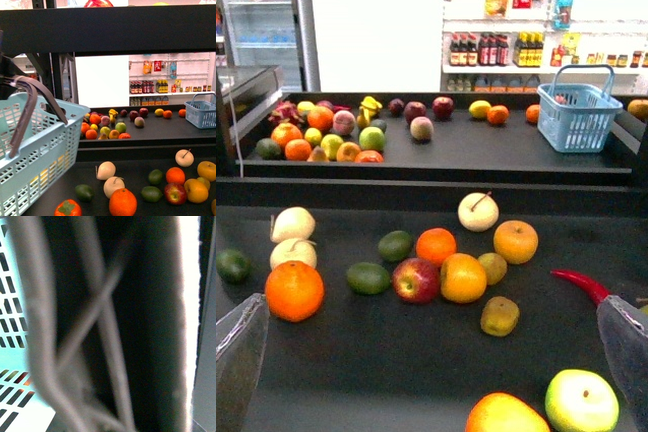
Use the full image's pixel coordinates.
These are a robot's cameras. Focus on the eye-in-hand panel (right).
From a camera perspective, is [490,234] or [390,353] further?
[490,234]

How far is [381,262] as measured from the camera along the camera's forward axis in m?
0.81

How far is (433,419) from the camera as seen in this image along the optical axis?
0.53m

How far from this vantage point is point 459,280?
689mm

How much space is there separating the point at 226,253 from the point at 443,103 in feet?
3.85

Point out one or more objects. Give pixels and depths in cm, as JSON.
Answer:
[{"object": "red chilli", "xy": [575, 282], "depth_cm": 77.5}, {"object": "black shelf", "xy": [377, 408], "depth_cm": 53.7}, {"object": "lemon", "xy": [498, 315], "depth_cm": 64.5}, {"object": "smaller yellow-green fruit", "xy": [490, 266], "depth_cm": 75.2}]

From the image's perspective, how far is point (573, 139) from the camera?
4.483 ft

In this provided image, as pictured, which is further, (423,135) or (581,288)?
(423,135)

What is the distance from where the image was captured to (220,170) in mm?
977

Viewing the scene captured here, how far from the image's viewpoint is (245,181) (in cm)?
95.3

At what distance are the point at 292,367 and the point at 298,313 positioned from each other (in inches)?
3.35

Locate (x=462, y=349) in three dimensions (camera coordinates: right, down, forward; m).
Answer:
(0.046, 0.207, 0.632)

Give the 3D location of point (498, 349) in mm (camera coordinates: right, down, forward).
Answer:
(101, 206, 634)

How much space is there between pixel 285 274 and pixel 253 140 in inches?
33.28

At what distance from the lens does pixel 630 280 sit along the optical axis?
31.51 inches

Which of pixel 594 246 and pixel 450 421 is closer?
pixel 450 421

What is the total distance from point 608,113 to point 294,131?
1006 mm

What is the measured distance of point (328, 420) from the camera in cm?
51.9
